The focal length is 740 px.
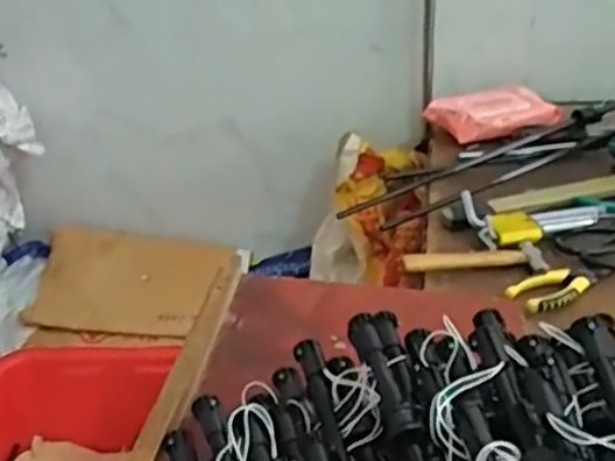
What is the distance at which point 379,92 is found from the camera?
148.4 centimetres

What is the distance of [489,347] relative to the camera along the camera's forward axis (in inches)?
20.82

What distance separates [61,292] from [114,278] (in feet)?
0.360

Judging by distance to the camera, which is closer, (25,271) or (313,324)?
(313,324)

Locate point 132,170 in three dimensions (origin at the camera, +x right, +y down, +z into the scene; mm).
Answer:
(-362, -124, 1516)

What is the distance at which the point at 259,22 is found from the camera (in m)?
1.306

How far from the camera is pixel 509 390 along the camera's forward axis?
1.631 ft

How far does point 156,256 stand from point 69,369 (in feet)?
1.110

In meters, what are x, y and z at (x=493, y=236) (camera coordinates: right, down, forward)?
(0.211, 0.007, 0.853)

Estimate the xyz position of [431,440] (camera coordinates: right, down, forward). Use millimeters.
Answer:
(80, 136, 482)

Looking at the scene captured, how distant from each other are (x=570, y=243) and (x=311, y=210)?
0.732 meters

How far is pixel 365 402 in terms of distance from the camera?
0.544 meters

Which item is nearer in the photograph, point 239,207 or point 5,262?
point 5,262

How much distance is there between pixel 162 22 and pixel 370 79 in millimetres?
445

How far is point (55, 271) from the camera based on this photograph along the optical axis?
1.462 metres

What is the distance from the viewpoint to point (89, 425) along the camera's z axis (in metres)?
1.303

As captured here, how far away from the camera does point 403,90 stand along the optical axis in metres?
1.487

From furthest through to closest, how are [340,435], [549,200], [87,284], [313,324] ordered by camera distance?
[87,284], [549,200], [313,324], [340,435]

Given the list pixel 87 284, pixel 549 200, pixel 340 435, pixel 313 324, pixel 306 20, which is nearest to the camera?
pixel 340 435

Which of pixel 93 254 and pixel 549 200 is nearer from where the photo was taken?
pixel 549 200

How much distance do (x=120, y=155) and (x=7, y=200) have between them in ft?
0.804

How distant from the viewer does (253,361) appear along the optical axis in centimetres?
67.5

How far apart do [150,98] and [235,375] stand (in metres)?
0.839
